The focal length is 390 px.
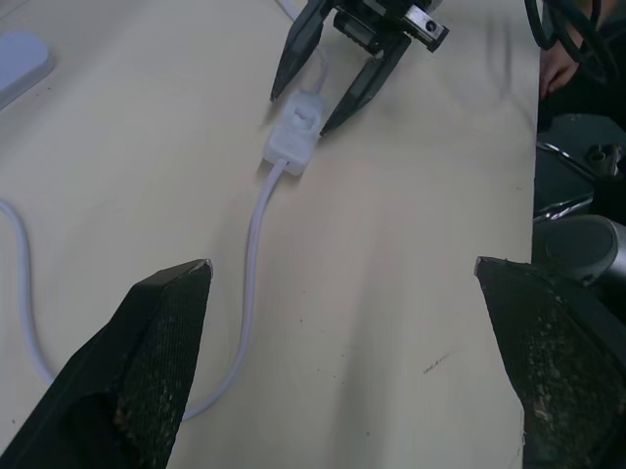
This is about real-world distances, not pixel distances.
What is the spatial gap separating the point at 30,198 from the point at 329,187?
15.9 cm

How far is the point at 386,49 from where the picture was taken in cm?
22.6

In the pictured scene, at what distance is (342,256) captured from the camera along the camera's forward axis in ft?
0.671

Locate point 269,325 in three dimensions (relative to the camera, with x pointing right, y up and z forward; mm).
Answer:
(-20, -42, 180)

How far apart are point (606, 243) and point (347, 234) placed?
23.3 centimetres

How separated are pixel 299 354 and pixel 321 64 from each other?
203mm

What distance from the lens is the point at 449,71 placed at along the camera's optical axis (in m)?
0.297

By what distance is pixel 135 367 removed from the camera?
62mm

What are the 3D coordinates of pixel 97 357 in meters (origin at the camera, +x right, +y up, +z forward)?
(-0.034, -0.019, 0.061)

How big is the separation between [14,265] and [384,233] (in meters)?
0.185

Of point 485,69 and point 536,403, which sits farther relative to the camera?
point 485,69

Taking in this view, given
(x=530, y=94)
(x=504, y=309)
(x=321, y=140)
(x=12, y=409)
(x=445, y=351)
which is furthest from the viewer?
(x=530, y=94)

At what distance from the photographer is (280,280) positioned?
0.193 meters

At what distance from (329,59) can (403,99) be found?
62 millimetres

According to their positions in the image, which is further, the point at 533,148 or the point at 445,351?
the point at 533,148

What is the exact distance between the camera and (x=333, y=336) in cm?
18.2

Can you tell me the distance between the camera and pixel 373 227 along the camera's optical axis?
0.216 metres

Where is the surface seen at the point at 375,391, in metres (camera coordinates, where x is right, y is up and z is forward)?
(0.028, -0.071, 0.175)

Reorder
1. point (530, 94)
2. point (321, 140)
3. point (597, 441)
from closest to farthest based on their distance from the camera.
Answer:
point (597, 441)
point (321, 140)
point (530, 94)

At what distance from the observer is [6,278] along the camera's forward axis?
0.176 metres

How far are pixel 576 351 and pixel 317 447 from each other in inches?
4.80

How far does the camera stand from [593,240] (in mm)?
303

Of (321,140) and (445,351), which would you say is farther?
(321,140)
